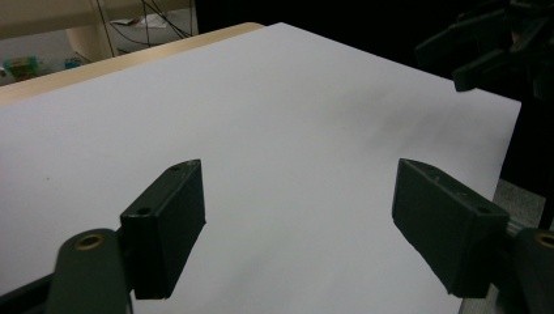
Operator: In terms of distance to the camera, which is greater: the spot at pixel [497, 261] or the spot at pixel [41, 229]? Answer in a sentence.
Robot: As for the spot at pixel [497, 261] and the spot at pixel [41, 229], the farther away is the spot at pixel [41, 229].
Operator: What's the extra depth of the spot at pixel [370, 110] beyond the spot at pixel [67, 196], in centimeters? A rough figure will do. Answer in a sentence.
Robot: The extra depth of the spot at pixel [370, 110] over the spot at pixel [67, 196] is 17 cm.
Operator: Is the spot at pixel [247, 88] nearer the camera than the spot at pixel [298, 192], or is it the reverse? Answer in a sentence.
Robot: In the depth comparison of the spot at pixel [247, 88] and the spot at pixel [298, 192], the closer one is the spot at pixel [298, 192].
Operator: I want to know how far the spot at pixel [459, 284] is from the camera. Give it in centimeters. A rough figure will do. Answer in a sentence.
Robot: By my estimate, the spot at pixel [459, 284] is 7 cm from the camera.
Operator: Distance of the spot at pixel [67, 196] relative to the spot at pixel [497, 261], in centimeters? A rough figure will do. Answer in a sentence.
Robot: The estimated distance from the spot at pixel [67, 196] to the spot at pixel [497, 261] is 30 cm.
